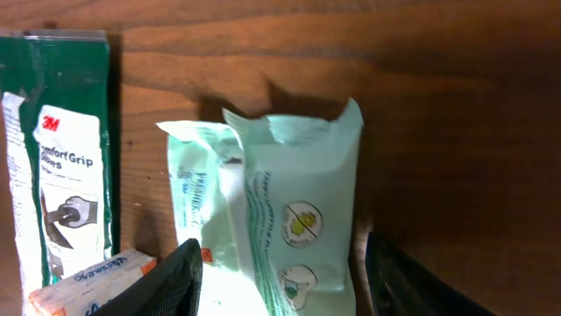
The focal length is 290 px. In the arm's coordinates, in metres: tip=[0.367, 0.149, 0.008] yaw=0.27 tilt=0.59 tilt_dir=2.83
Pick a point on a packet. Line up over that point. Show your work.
Packet: pixel (53, 60)
Where the gripper would land: (282, 257)
Offset right in the image ≈ -0.166 m
Offset up in the image ≈ 0.084 m
Image right, in the arm's axes = (cos(yaw), sin(yaw)) = (cos(0.27), sin(0.27)) = (0.964, 0.267)
Image up, in the arm's axes = (-sin(yaw), cos(yaw)) = (-0.267, 0.964)
Move = offset right × image right + offset up × image up = -0.166 × (0.964, 0.267) + 0.084 × (-0.267, 0.964) = (-0.182, 0.037) m
New position = tip + move = (0.367, 0.149) + (-0.182, 0.037) = (0.185, 0.186) m
Length of the move = √((-0.182)² + 0.037²) = 0.186 m
Already lined up (within 0.02 m)? 0.186 ≥ 0.02, so no
